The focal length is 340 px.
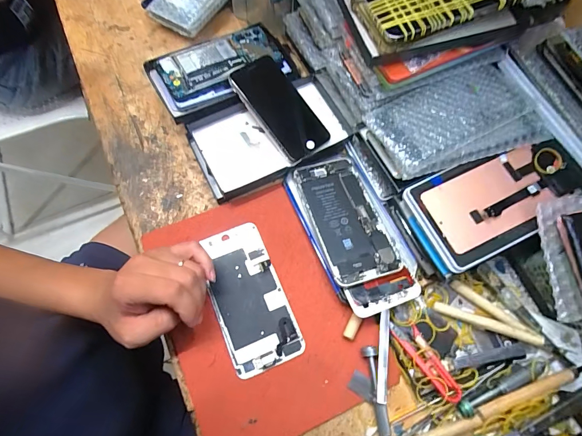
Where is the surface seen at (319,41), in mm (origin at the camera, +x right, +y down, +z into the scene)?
(35, -220, 427)

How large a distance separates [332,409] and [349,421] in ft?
0.069

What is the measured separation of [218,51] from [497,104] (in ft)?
1.083

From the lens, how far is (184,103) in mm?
405

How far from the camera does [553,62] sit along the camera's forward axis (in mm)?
376

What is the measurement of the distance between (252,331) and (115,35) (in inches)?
17.67

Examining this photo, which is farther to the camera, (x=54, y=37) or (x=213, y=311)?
(x=54, y=37)

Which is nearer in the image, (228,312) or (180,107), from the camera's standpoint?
(228,312)

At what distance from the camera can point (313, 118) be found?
437mm

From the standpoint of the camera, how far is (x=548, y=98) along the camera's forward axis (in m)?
0.378

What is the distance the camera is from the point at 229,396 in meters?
0.336

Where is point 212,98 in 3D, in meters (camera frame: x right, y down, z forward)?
(-0.095, -0.146, 0.413)

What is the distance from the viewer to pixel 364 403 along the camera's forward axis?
1.135ft

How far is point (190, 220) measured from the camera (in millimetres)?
399

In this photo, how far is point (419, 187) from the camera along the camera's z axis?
1.198 feet

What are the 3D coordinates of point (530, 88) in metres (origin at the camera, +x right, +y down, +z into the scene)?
(0.261, -0.141, 0.379)

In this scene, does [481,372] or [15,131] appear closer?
[481,372]

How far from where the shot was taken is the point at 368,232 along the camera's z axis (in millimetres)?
385

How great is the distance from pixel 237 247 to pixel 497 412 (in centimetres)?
30.5

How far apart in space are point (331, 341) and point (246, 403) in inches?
4.09

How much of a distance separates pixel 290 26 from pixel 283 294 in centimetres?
35.6

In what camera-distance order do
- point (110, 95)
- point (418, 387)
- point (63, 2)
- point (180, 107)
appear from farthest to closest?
point (63, 2), point (110, 95), point (180, 107), point (418, 387)

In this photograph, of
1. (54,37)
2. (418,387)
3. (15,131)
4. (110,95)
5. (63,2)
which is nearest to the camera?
(418,387)
